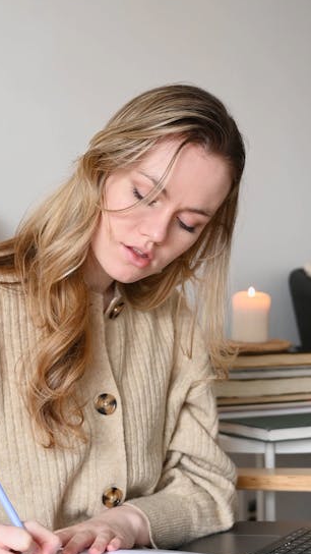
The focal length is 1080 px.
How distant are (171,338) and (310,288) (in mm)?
1056

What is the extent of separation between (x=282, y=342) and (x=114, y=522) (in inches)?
39.9

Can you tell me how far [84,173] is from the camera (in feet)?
4.19

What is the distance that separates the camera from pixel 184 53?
2398 mm

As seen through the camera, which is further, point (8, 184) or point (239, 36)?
point (239, 36)

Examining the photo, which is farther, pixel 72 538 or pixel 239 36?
pixel 239 36

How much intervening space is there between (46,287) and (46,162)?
89cm

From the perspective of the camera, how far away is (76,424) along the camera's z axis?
1261mm

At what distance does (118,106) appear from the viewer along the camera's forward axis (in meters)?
2.27

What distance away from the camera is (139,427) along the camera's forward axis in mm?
1340

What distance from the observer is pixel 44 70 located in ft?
6.93

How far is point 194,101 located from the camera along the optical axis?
1.29 metres

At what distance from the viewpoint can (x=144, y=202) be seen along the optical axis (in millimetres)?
1251

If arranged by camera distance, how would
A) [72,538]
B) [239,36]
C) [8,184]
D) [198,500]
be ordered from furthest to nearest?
[239,36], [8,184], [198,500], [72,538]

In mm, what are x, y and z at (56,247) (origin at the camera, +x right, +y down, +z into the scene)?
(-118, -35, 1283)

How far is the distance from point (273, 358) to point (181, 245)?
0.80 m

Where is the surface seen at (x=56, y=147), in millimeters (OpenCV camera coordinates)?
(-198, -259, 2139)

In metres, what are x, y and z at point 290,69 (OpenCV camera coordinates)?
(0.33, -0.51, 2.66)

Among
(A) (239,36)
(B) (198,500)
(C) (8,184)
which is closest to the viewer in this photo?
(B) (198,500)

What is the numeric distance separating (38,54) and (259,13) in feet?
2.34

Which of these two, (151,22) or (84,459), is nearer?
(84,459)

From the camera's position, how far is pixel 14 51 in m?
2.05

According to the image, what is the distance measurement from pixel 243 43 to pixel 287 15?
188 millimetres
